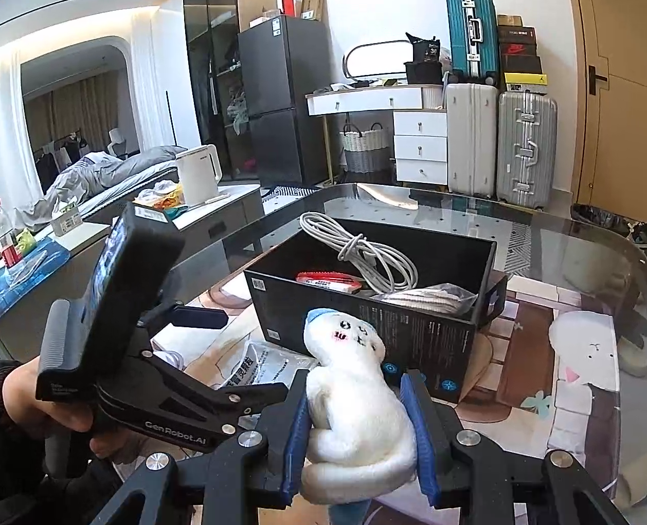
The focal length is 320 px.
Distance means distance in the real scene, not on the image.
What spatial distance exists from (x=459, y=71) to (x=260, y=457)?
6.622 ft

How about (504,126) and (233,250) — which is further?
(504,126)

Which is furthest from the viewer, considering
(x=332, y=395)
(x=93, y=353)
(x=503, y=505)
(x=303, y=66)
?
(x=303, y=66)

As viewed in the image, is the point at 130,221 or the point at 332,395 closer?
the point at 332,395

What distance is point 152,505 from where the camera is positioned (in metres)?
0.05

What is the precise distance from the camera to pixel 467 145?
164.1 centimetres

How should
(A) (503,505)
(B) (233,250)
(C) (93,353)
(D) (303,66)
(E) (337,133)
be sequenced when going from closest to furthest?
1. (A) (503,505)
2. (C) (93,353)
3. (B) (233,250)
4. (D) (303,66)
5. (E) (337,133)

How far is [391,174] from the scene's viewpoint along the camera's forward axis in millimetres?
2180

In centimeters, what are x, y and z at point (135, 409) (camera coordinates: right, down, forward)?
(-9.6, 6.8, 12.4)

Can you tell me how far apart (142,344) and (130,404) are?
5.6 cm

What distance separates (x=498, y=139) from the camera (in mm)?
1540

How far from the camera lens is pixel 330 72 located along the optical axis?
2.31 metres

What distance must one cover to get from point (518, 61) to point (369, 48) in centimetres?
112.5

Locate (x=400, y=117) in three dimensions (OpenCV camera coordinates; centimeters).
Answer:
(46.1, -93.5, 181.3)

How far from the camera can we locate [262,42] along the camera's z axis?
6.519ft

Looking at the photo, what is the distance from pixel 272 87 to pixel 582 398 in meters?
2.55

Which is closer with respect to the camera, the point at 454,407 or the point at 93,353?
the point at 93,353

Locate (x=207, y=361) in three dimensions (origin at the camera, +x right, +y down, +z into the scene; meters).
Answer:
(-0.108, 0.087, 0.264)

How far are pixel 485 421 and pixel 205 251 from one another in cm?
46.6

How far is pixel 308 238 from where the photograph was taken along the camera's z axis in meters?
0.31

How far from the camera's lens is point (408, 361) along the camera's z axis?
0.20m

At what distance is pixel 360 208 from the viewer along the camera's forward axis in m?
0.58

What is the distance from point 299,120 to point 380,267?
2203mm
